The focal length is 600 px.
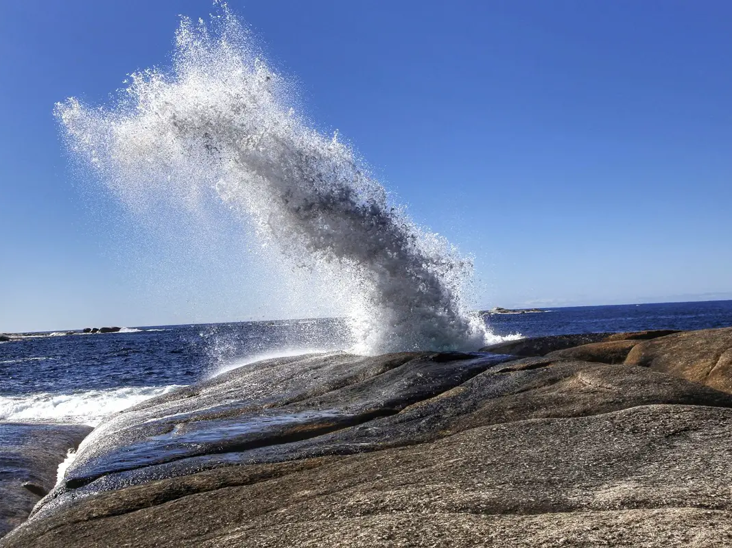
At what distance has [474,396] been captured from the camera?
354 inches

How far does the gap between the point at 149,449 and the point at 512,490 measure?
607 cm

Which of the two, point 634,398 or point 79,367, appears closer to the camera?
point 634,398

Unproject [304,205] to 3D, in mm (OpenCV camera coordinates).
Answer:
(-2167, -2402, 21338)

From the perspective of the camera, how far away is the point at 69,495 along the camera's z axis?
716 cm

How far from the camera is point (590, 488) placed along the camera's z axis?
4612 mm

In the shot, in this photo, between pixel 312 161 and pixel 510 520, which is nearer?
pixel 510 520

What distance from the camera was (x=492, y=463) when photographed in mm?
5430

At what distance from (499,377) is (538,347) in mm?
5815

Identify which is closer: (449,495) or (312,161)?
(449,495)

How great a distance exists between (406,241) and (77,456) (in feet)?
42.0

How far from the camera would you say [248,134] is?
70.9 ft

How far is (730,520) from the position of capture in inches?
144

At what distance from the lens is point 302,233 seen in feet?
70.9

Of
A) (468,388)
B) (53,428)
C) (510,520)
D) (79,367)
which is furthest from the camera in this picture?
(79,367)

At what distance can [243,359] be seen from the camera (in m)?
28.5

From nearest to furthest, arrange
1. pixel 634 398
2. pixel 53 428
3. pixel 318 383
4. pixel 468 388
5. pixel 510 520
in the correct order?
1. pixel 510 520
2. pixel 634 398
3. pixel 468 388
4. pixel 318 383
5. pixel 53 428

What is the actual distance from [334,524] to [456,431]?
11.0 ft

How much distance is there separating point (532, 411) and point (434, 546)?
4.44 meters

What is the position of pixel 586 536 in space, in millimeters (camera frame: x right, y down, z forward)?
(1333, 1587, 3607)

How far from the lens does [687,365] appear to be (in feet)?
32.2

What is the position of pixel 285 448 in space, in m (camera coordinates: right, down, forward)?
(-1.04, 2.27, 7.89)

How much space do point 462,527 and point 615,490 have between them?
4.37ft
